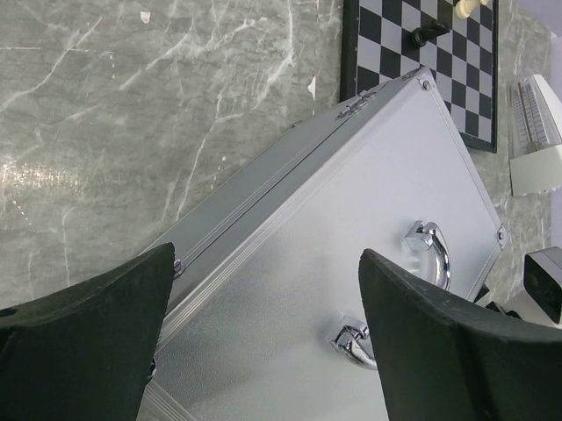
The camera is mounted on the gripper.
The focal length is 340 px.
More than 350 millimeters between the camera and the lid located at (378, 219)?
no
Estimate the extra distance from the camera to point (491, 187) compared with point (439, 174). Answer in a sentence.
The depth offset of point (491, 187) relative to point (439, 174) is 333 millimeters.
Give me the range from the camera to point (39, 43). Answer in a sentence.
From where the picture was taken, point (39, 43) is about 249 millimeters away.
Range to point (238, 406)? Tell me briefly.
The photo places point (238, 406) at a depth of 154 millimeters.
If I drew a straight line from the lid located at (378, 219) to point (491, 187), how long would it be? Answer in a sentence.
The real-world distance between the lid located at (378, 219) and point (491, 187) is approximately 469 millimeters.
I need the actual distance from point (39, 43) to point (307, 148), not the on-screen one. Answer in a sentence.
The actual distance between point (39, 43) and point (307, 148) is close to 213 millimeters.
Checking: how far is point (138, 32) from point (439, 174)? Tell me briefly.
The straight-line distance between point (138, 32) and point (439, 174) is 264 millimeters.
